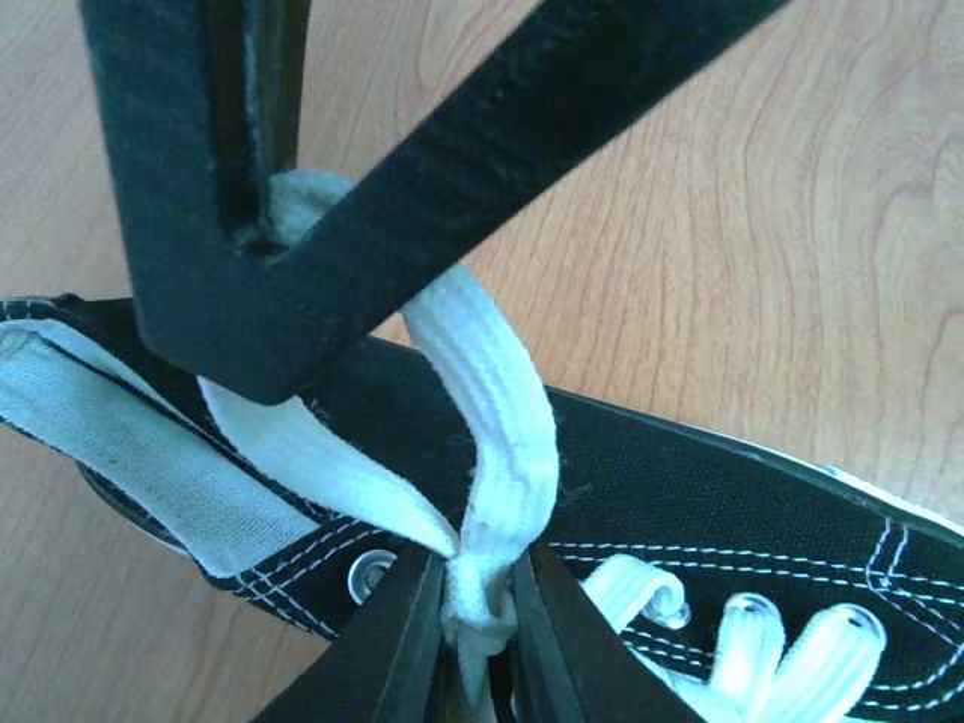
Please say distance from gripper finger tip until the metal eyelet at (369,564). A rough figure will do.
2 centimetres

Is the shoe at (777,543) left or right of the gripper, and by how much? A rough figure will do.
6 centimetres right

